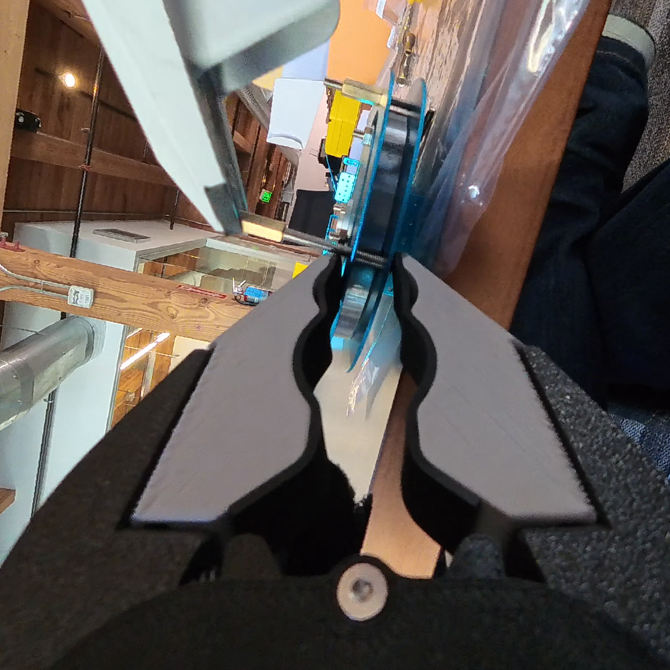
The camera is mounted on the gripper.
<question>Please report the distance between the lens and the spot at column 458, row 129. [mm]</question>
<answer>142 millimeters.</answer>
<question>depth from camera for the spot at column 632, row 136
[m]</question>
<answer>0.332 meters.</answer>
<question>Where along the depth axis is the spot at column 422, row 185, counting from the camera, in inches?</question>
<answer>6.3 inches.</answer>
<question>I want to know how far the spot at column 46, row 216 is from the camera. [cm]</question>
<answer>460.0 centimeters.</answer>
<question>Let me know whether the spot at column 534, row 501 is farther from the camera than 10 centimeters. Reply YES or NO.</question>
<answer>NO.</answer>
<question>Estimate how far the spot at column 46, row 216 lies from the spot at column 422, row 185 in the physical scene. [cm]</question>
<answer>538.7 centimeters.</answer>
